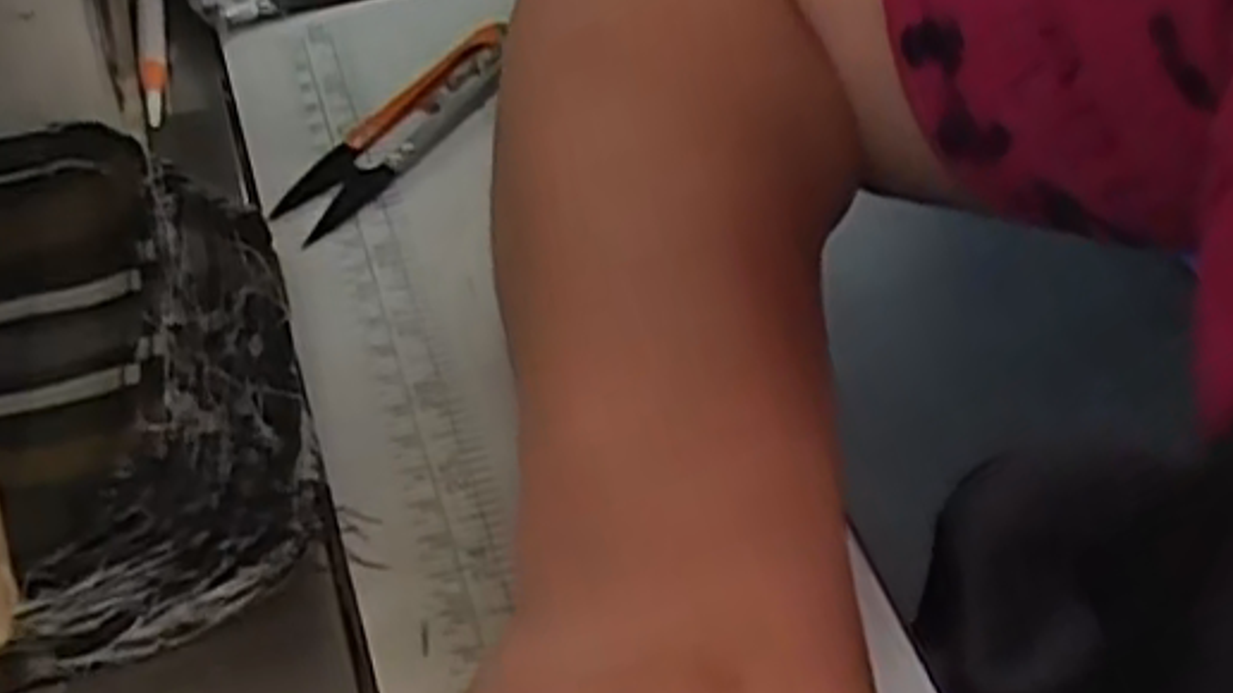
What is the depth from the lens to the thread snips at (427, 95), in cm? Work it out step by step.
Edge pixels: (276, 219), (504, 22)
Real size parallel to the image plane ≈ 9.0 cm
Apparent size = sqrt((504 - 276)^2 + (219 - 22)^2) = 301 px
Focal length ≈ 1350 px
Depth = focal length * real size / apparent size = 1350 * 9.0 / 301 = 40.4 cm
